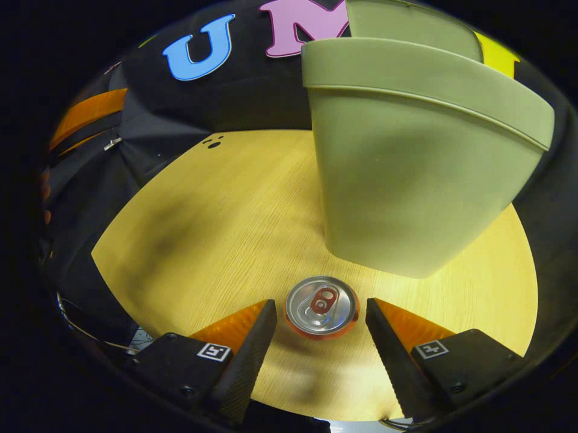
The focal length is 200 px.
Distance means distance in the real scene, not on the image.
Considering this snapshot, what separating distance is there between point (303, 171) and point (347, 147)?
12.02 inches

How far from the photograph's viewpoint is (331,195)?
0.175 metres

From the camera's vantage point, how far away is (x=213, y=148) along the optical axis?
0.635 metres

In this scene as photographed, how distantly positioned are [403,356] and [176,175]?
69.9 centimetres

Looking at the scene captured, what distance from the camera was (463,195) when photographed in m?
0.092

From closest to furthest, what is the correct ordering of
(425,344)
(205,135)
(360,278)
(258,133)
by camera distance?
(425,344), (360,278), (258,133), (205,135)

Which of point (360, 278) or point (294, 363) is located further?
point (360, 278)

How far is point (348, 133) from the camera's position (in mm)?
113

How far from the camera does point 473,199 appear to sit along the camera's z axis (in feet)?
0.289

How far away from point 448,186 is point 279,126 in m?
0.639

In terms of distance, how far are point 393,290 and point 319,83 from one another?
25.6cm

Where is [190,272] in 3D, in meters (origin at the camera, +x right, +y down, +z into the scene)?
(-0.170, 0.104, 0.285)

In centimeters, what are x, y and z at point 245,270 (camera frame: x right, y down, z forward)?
(-6.6, 9.0, 27.2)

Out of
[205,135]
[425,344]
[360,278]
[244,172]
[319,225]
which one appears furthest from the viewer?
[205,135]

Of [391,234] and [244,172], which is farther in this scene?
[244,172]

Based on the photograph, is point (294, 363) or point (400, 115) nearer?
point (400, 115)

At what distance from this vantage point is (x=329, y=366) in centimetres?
15.1

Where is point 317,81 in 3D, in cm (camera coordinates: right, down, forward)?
(1.3, -9.7, 9.2)

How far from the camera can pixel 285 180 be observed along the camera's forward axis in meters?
0.411

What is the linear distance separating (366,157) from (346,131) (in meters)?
0.025

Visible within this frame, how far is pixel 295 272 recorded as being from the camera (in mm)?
256

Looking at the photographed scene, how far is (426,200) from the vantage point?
4.59 inches

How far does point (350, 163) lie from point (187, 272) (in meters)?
0.307
